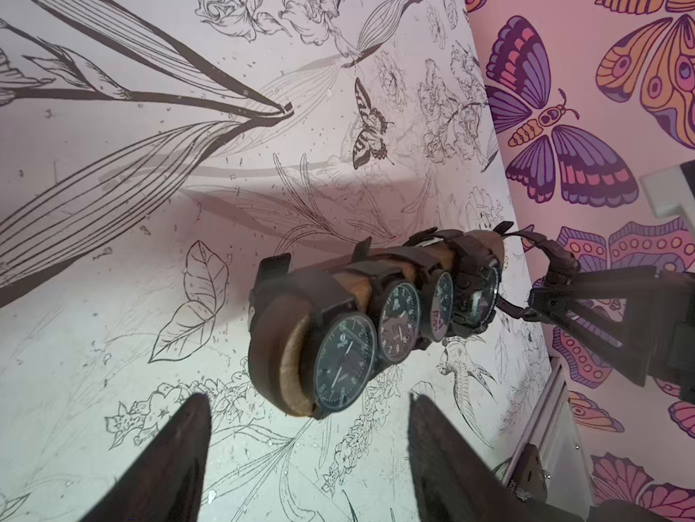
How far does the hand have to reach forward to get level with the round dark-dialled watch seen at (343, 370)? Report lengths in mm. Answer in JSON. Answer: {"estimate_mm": 42}
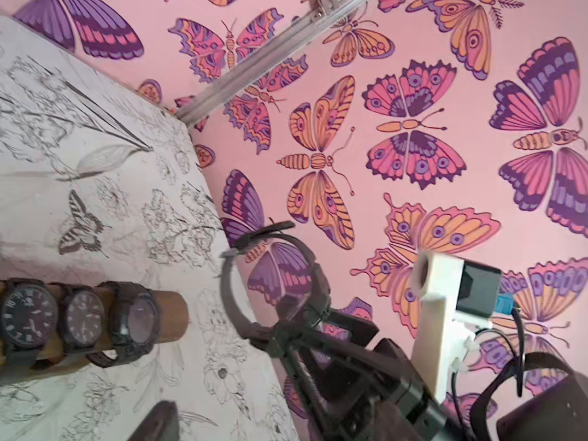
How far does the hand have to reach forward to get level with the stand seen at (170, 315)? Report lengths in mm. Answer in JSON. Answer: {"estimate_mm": 235}
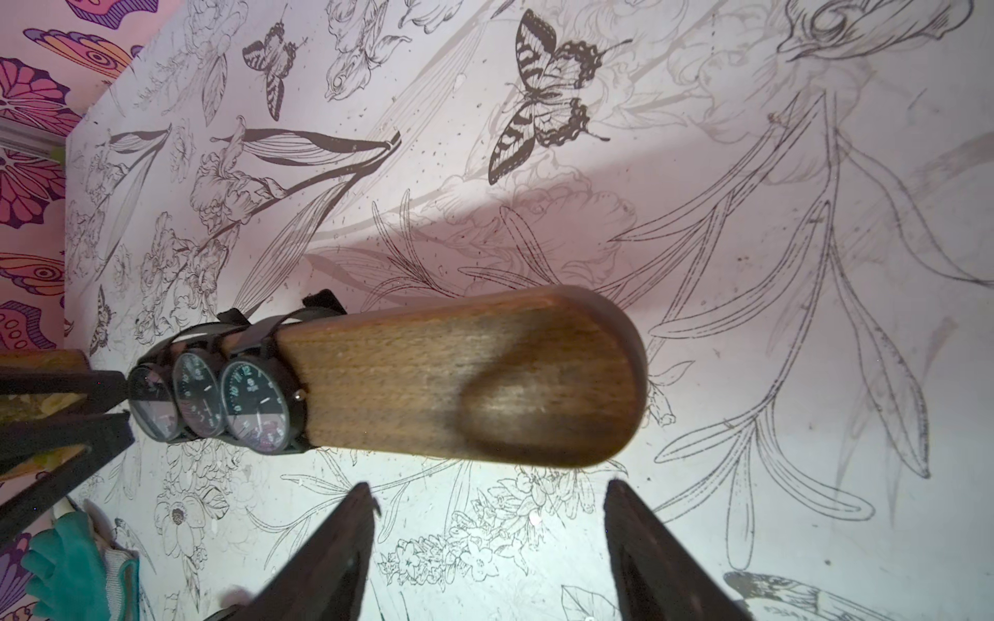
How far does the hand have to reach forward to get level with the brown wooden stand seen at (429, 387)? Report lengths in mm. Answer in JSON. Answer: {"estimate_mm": 28}
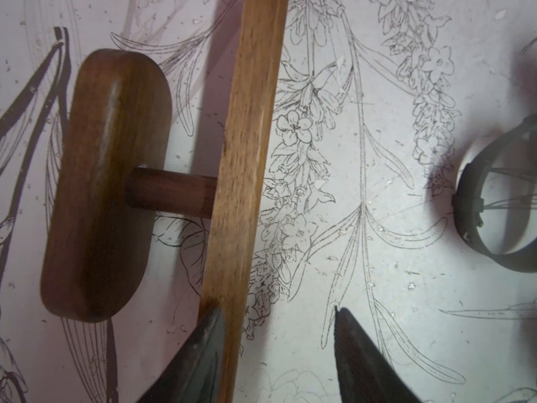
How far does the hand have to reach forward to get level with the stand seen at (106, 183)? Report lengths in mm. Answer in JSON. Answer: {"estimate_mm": 33}
